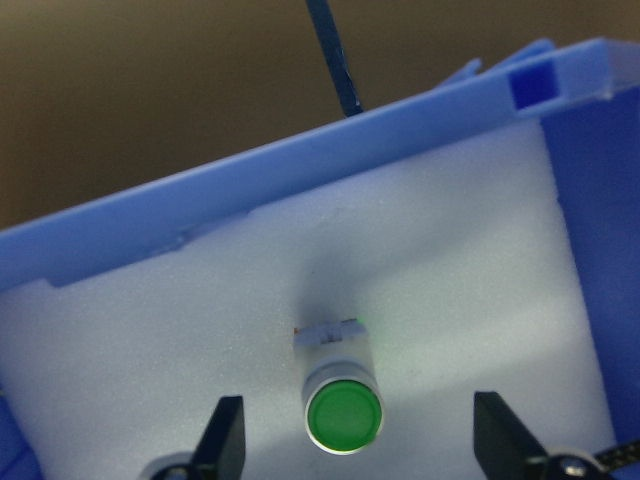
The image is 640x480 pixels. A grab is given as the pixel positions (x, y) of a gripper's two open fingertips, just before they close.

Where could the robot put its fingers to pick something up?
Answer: [[279, 389], [394, 365]]

